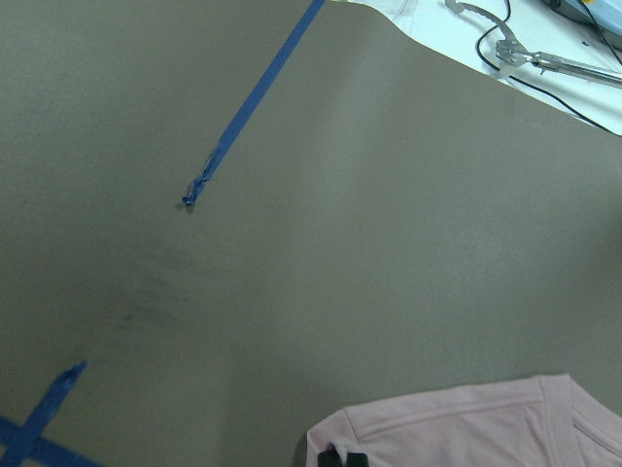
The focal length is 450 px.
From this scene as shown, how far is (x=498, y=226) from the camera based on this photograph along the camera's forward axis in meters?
0.342

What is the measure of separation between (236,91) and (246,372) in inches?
8.17

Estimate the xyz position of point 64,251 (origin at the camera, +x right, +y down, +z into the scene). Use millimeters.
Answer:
(-143, 9, 261)

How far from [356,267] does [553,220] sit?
17.5 cm

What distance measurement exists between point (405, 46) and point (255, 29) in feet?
0.450

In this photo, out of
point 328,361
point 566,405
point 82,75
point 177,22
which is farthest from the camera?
point 177,22

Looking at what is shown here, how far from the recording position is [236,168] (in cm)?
31.3

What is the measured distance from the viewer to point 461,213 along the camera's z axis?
1.115ft

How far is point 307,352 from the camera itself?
26.6 centimetres

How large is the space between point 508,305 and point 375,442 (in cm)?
13.5

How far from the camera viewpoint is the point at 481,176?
361 mm

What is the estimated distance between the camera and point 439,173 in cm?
35.2

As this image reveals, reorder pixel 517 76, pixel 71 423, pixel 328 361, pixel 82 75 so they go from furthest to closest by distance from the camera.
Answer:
pixel 517 76 → pixel 82 75 → pixel 328 361 → pixel 71 423

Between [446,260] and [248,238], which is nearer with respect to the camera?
[248,238]

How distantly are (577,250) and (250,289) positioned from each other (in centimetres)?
25.5

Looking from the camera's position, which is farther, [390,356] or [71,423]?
[390,356]

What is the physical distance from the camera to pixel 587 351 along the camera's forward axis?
1.015ft

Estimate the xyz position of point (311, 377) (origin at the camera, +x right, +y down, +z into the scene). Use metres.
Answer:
(0.000, 0.081, 0.260)

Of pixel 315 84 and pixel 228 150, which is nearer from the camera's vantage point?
pixel 228 150

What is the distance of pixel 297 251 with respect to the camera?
29.5 centimetres

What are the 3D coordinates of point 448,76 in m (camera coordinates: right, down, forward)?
(0.123, -0.144, 0.406)

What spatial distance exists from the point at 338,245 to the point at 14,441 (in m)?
0.205

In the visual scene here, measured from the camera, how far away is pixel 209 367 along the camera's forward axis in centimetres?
25.0
